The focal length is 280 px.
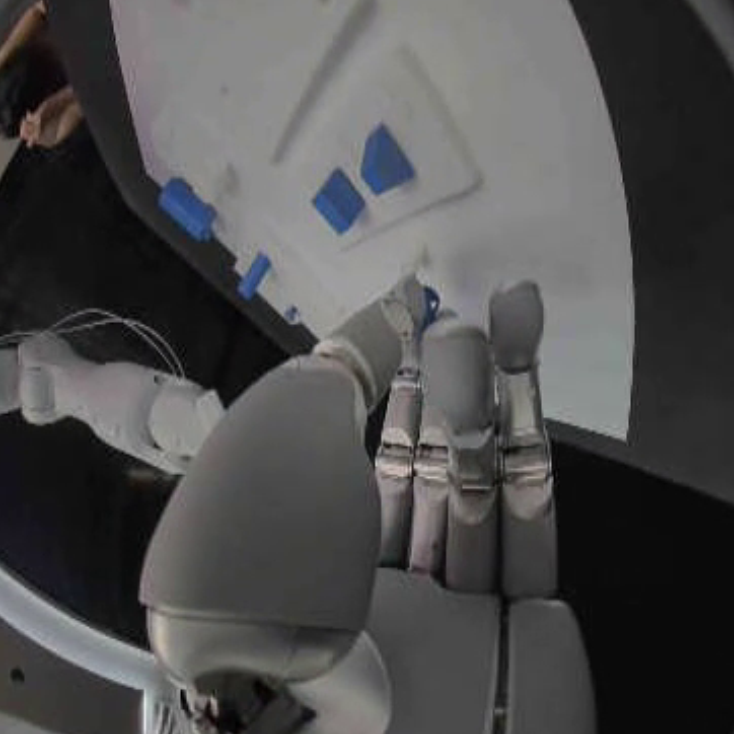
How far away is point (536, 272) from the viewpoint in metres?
0.113

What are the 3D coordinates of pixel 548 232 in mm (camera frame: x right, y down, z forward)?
(74, -46, 95)

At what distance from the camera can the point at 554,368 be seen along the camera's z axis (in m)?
0.151

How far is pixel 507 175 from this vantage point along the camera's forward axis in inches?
3.53

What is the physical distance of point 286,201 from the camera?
0.182m

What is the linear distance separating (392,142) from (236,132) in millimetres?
108

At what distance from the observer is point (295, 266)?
0.260m

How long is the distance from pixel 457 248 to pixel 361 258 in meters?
0.077

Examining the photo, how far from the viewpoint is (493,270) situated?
5.13 inches

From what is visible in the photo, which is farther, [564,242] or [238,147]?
[238,147]

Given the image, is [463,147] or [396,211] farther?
[396,211]

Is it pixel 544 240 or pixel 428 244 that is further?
pixel 428 244

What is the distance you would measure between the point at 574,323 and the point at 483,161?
0.079 metres

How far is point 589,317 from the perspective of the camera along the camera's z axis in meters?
0.109

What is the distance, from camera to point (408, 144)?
0.099m

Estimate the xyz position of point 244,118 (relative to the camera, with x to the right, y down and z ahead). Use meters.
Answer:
(-0.067, -0.116, 0.126)

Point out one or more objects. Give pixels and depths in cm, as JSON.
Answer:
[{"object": "board", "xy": [532, 163], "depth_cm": 8.0}]

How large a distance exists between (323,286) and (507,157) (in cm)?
19.9
